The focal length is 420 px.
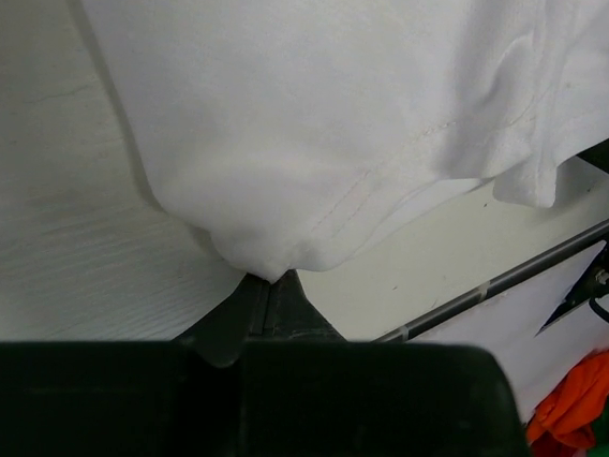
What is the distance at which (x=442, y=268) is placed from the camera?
225 mm

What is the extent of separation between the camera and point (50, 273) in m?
0.108

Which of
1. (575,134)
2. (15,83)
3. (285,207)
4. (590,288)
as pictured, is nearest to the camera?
(15,83)

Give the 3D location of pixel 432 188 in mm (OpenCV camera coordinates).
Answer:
(51, -16, 170)

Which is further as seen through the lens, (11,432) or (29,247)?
(29,247)

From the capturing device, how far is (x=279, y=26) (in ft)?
0.340

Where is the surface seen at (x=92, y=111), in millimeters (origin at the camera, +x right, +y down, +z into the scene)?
(-48, -26, 92)

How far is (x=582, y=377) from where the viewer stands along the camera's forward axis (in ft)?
2.027

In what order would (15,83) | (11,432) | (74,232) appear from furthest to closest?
1. (74,232)
2. (15,83)
3. (11,432)

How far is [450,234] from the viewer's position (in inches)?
8.26

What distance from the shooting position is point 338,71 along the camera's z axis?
12.0 cm

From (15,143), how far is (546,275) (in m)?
0.325

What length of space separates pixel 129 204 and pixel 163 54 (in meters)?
0.039

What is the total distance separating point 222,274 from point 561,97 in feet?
0.524

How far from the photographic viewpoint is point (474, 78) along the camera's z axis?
14.6 cm

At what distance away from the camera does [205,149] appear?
0.367 feet

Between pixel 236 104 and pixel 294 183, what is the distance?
0.108 feet

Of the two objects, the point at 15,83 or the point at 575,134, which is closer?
the point at 15,83

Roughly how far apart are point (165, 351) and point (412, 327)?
22.2 cm

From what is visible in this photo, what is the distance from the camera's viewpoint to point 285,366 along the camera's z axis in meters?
0.033

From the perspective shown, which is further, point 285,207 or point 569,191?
point 569,191

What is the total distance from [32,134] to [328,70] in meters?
0.076

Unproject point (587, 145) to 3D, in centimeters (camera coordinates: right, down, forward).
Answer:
(13.4, -4.0, 20.2)
